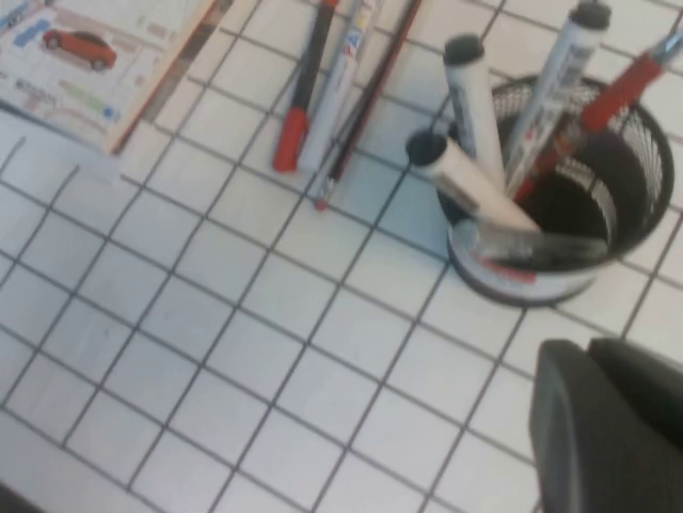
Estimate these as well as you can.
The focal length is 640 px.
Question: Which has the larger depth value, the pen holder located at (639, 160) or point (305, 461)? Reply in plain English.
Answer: Measured from the camera, the farther of the pen holder located at (639, 160) and point (305, 461) is point (305, 461).

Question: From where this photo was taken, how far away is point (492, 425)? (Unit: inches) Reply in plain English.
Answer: Point (492, 425) sits 13.0 in from the camera.

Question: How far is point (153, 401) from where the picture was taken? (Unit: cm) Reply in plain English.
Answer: Looking through the camera, point (153, 401) is about 36.7 cm away.

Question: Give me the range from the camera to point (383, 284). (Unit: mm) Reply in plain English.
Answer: In this image, the depth of point (383, 284) is roughly 360 mm.

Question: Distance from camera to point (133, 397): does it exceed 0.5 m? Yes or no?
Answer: No.

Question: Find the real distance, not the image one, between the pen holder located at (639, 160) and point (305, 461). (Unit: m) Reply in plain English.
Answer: As the crow flies, the pen holder located at (639, 160) to point (305, 461) is 0.217 m.

